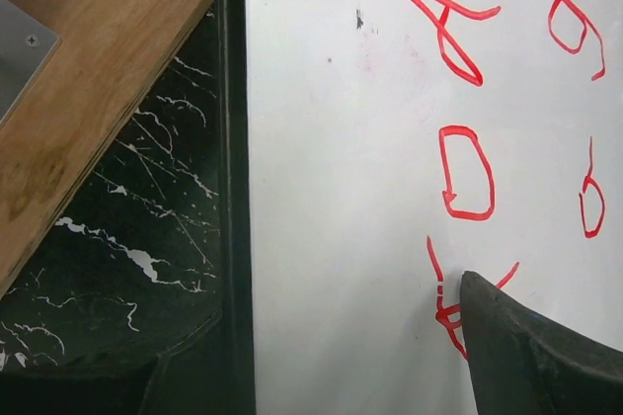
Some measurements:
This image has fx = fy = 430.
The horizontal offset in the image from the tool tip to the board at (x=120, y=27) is 7 inches left.
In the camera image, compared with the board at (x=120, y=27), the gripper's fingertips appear lower.
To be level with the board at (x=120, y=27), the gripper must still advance 8 inches.
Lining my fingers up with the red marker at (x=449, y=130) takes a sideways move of 1 inch right.
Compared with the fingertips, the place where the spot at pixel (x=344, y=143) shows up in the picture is higher.
